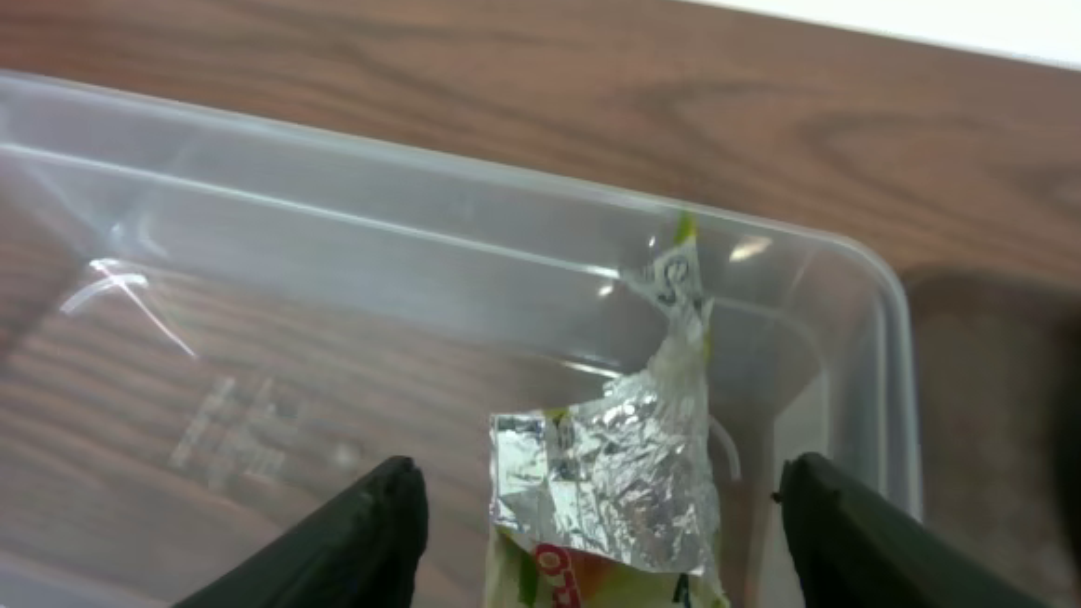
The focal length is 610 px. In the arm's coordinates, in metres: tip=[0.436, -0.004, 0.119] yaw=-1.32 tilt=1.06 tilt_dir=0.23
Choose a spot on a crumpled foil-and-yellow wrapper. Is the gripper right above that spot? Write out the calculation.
Crumpled foil-and-yellow wrapper: pixel (614, 441)
Going straight down, the gripper lands at: (584, 548)
Error right in the image ~ 0.006 m
Error up in the image ~ 0.024 m
Image right, in the arm's axes = (cos(yaw), sin(yaw)) = (cos(-1.32), sin(-1.32)) = (0.248, -0.969)
Image up, in the arm's axes = (-sin(yaw), cos(yaw)) = (0.969, 0.248)
Move = error right * image right + error up * image up = 0.006 * (0.248, -0.969) + 0.024 * (0.969, 0.248) = (0.025, 0.000) m
Target = tip + move = (0.436, -0.004) + (0.025, 0.000) = (0.461, -0.004) m
Length of the move = sqrt(0.025**2 + 0.000**2) = 0.025 m
Lined up (within 0.02 m)? 0.025 >= 0.02, so no
